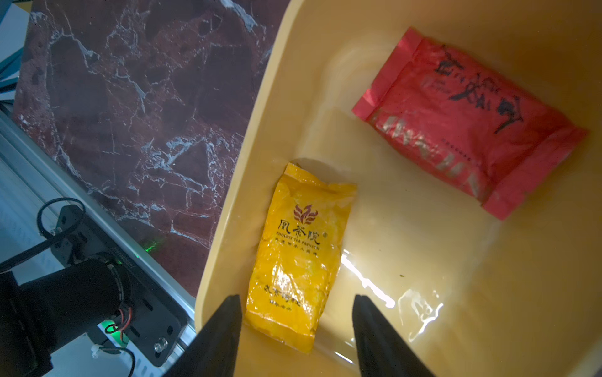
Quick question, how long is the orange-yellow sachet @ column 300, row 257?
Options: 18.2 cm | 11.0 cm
11.0 cm
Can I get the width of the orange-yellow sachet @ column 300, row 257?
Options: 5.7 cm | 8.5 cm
5.7 cm
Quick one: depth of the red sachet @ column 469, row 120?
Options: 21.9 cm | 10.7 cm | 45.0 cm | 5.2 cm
10.7 cm
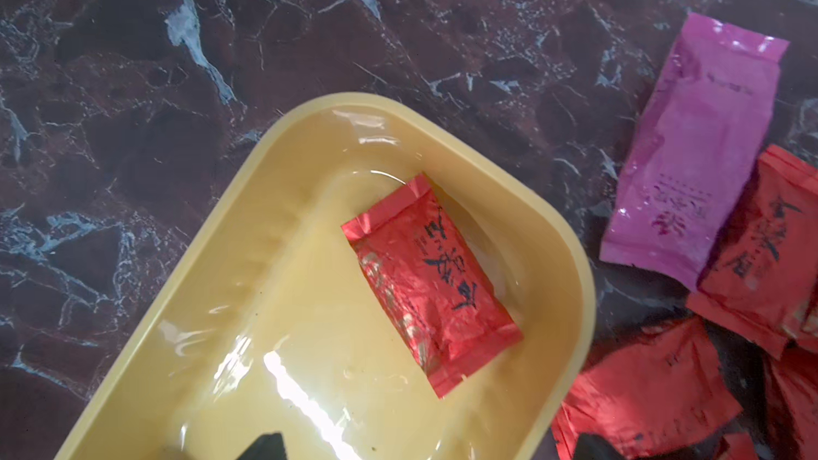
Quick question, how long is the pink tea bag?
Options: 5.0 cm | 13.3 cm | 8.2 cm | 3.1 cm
13.3 cm
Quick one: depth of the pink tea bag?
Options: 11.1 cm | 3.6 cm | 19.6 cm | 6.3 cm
19.6 cm
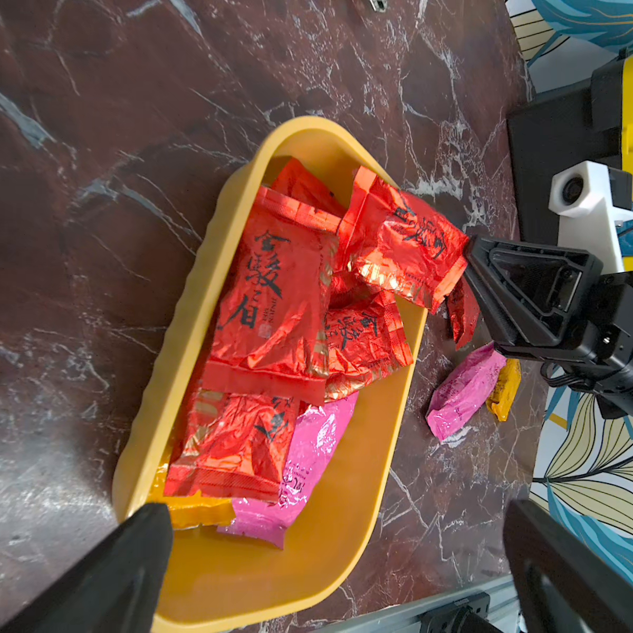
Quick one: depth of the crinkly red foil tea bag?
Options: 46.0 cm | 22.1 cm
22.1 cm
